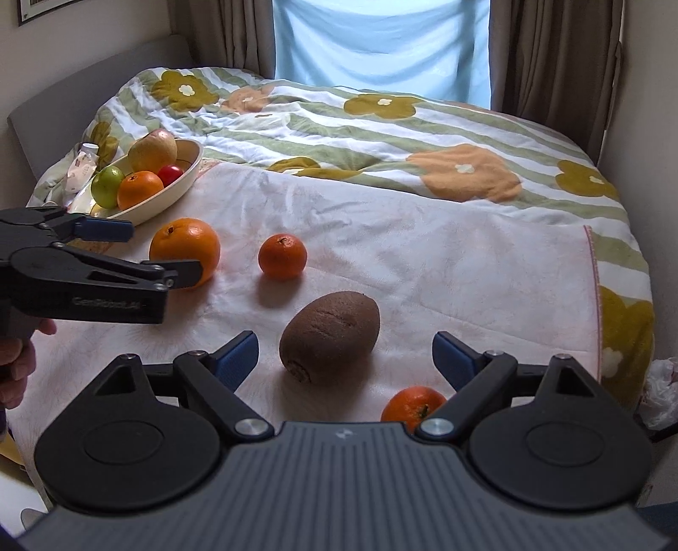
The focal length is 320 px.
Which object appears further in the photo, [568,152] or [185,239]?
[568,152]

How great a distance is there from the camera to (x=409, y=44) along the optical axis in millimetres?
1197

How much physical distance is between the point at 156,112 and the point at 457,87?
1344mm

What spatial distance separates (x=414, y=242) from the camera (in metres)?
0.261

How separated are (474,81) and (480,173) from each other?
0.884 m

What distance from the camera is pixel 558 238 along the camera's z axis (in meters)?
0.252

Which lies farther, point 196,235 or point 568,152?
point 568,152

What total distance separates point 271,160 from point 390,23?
1.006 meters

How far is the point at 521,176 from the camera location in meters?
0.679

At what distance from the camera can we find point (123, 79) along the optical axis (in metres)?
1.036

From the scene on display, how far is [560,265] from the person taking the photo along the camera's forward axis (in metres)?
0.227

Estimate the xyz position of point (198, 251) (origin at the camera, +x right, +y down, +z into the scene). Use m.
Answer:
(-0.106, -0.008, 0.217)

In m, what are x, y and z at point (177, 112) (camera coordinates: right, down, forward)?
(-0.670, -0.607, 1.046)

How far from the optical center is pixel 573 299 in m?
0.199

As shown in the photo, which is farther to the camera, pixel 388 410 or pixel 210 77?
pixel 210 77

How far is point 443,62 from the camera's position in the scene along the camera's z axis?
1202mm

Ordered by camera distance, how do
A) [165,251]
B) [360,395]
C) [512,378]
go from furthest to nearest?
1. [165,251]
2. [360,395]
3. [512,378]

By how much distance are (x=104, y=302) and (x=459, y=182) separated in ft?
2.251

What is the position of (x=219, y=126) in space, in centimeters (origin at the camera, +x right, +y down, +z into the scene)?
(-45.4, -50.2, 102.4)

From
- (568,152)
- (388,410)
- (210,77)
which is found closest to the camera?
(388,410)

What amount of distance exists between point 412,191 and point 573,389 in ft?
1.990

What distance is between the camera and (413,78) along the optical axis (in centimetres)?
130.6

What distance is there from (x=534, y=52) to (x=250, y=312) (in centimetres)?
137.9
